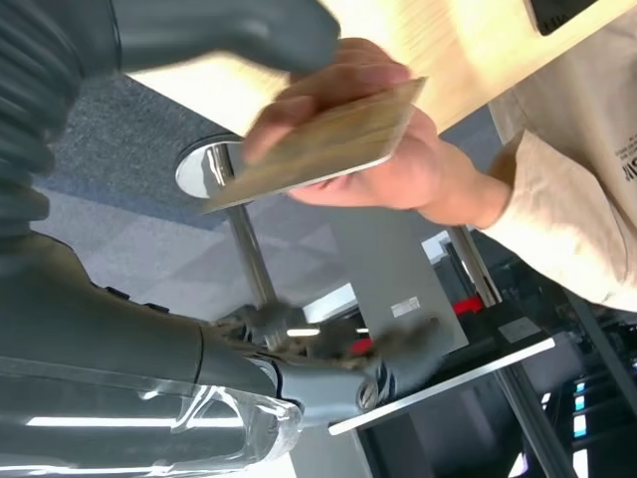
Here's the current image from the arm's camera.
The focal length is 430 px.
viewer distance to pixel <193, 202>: 179 centimeters
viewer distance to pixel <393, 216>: 103 centimeters
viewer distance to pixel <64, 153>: 133 centimeters
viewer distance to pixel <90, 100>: 118 centimeters
